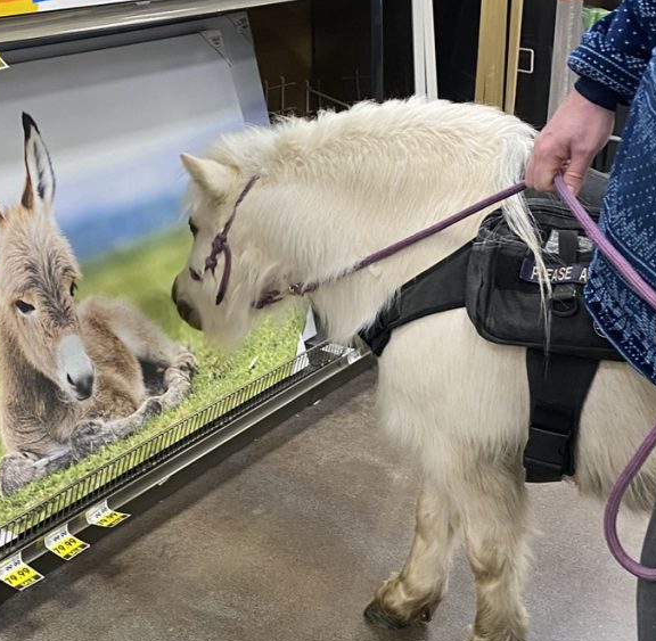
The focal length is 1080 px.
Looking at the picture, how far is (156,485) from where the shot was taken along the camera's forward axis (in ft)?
8.06

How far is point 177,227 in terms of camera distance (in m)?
2.61

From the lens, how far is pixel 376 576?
2378 mm

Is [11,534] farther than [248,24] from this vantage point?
No

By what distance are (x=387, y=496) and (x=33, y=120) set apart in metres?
1.24

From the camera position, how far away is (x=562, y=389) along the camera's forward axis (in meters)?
1.65

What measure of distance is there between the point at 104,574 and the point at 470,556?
838mm

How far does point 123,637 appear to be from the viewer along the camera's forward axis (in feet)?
6.92

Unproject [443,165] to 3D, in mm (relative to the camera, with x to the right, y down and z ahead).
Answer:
(186, -251, 1783)

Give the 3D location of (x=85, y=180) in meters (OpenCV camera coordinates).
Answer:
(-0.54, -0.31, 2.39)

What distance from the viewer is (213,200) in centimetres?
192

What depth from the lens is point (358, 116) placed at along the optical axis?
1.85 meters

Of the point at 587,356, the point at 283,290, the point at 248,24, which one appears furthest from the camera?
the point at 248,24

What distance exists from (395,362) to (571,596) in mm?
894

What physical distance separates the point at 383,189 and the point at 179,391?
993mm

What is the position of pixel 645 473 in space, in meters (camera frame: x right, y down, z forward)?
(0.48, 0.23, 1.70)

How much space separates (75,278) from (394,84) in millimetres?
1217

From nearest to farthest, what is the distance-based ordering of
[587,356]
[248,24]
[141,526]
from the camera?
[587,356] < [141,526] < [248,24]

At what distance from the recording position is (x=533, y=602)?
2331mm

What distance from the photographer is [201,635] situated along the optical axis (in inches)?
84.1

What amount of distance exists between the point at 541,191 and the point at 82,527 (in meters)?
1.18

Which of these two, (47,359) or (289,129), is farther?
(47,359)

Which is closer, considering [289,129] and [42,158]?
[289,129]
